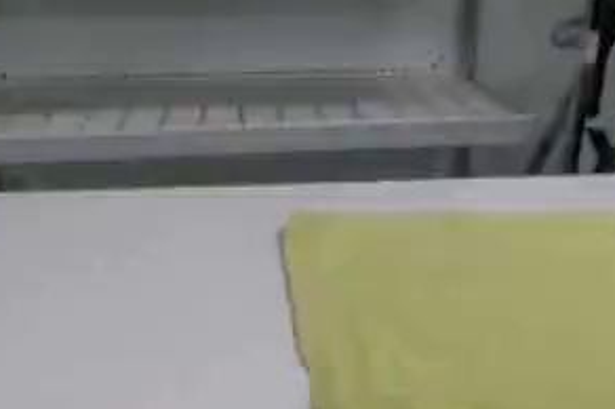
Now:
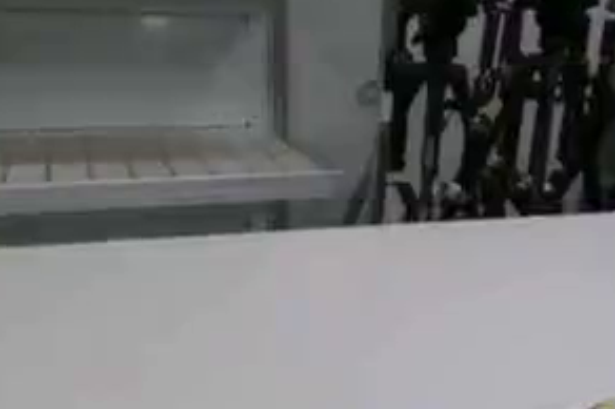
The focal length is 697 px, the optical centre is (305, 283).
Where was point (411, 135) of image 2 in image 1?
[610, 78]
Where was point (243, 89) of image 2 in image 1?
[430, 30]
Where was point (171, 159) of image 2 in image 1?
[358, 102]
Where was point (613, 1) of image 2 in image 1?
out of view
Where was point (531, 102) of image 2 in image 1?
out of view
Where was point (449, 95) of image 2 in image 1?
out of view
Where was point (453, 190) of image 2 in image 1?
out of view
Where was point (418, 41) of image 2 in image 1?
out of view
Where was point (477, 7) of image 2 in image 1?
out of view
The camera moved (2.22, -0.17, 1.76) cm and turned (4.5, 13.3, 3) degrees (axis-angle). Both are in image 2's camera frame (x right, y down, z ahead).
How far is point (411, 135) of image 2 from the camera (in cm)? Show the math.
In image 1: (610, 78)
Lens distortion: small
Corrected for the turn = (610, 78) rotated by (-4.5, -13.3, -3) degrees = (420, 138)
Shift in x = 420 - 411 = 9 px, too small to triangulate
Depth by eye ≈ 126.7 cm
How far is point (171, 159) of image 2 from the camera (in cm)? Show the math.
In image 1: (358, 102)
Lens distortion: small
Corrected for the turn = (358, 102) rotated by (-4.5, -13.3, -3) degrees = (188, 160)
Shift in x = 188 - 171 = 17 px
Pixels from centre = 188 - 305 = -117 px
Depth = (focal length * move right - pixels from centre * move ahead) / shift = (697 * 2.22 - (-117) * 1.76) / 17 = (1547.34 - (-205.92)) / 17 = 1753.26 / 17 = 103.1 cm
